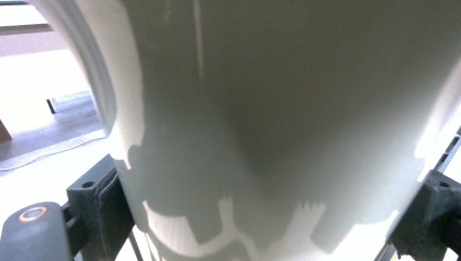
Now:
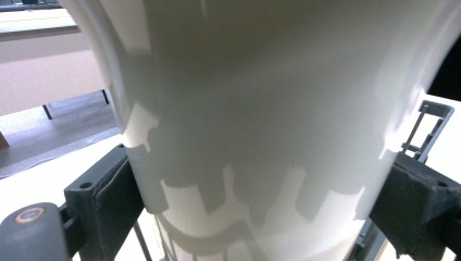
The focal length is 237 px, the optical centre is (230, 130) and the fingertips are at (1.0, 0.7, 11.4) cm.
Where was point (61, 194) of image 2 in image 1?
[64, 193]
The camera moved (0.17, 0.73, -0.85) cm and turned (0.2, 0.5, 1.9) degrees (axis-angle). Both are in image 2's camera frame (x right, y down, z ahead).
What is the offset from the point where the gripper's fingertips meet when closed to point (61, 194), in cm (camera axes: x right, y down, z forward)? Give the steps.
In image 1: (64, 193)
Lens distortion: small
Corrected for the turn = (64, 193) rotated by (-0.2, -0.5, -1.9) degrees = (63, 200)
Parallax in y = 200 - 194 = 6 px, too small to triangulate
Depth by eye ≈ 26.1 cm
Right of the camera ≈ -18.9 cm
Down from the camera ≈ 7.1 cm
From the fingertips = (right, down, depth) - fingertips = (-18.9, 7.1, 26.1) - (1.0, 0.7, 11.4) = (-19.9, 6.4, 14.7) cm
Would closing now pinch that exact spot? no
